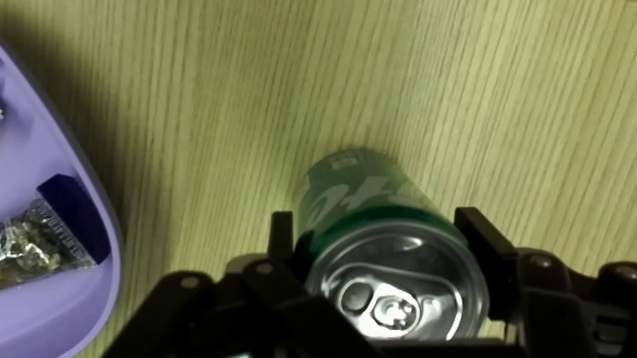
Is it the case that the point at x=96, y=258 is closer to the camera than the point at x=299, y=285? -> No.
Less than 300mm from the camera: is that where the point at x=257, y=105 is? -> Yes.
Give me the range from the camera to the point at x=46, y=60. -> Around 209mm.
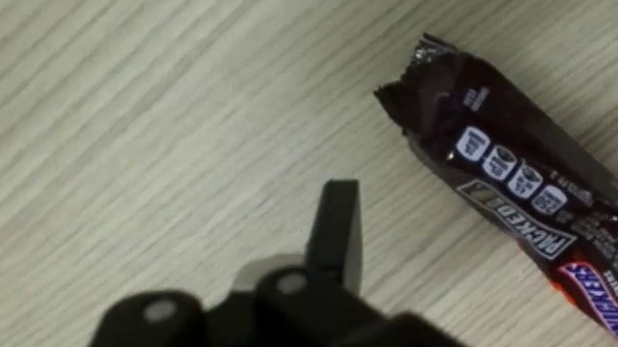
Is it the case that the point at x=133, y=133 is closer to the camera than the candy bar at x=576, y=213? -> No.
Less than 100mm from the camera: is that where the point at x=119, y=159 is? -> No.
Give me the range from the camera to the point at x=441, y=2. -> Around 204mm.
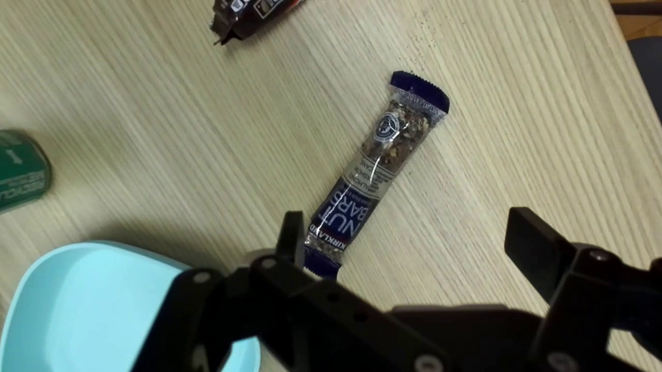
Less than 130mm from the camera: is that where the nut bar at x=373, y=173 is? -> No.
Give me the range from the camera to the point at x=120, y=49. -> Around 266mm.
